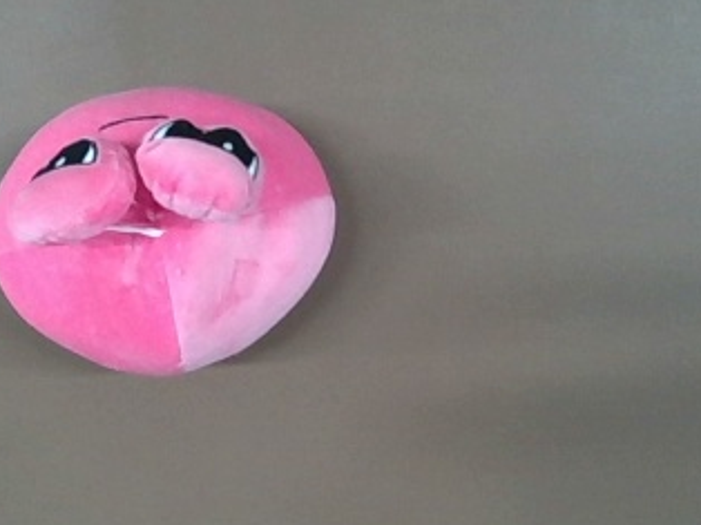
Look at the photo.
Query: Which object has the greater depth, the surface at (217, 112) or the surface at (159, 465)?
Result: surface at (159, 465)
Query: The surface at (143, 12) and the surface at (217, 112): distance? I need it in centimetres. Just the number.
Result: 11.9
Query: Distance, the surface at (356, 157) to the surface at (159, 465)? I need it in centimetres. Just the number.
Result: 23.9
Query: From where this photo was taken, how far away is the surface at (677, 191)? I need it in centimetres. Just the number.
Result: 56.1
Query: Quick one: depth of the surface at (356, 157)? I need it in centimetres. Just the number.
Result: 54.1
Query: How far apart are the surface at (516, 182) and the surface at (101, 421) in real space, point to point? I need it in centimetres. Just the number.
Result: 30.7
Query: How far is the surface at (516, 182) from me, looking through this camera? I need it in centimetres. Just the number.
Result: 55.2
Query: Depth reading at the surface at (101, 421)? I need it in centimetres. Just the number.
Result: 55.4
